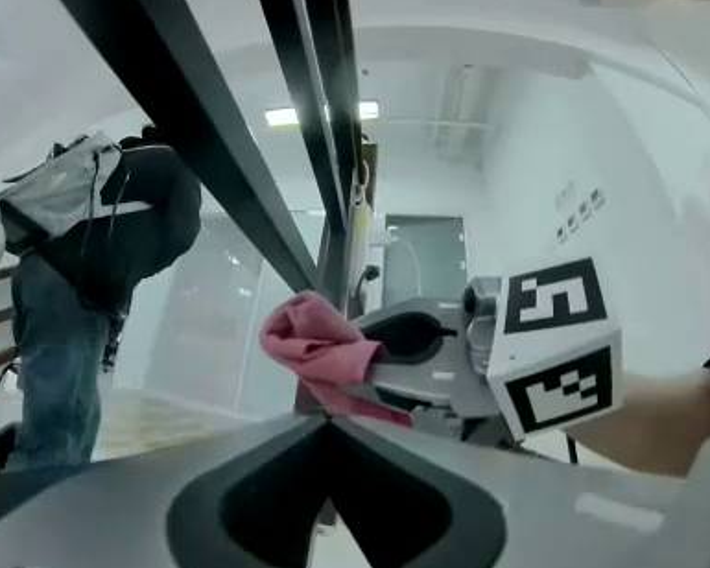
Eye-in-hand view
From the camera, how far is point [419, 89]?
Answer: 2.370 m
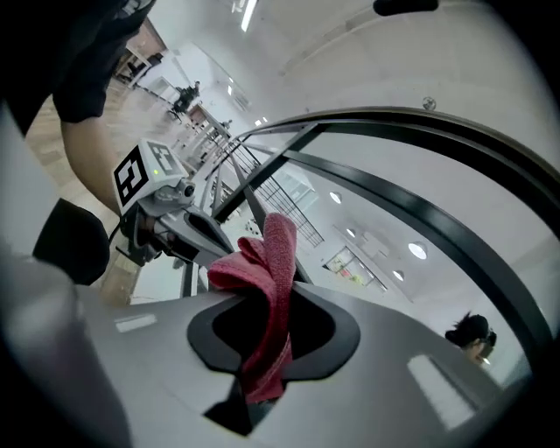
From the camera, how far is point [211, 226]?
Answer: 0.185 m
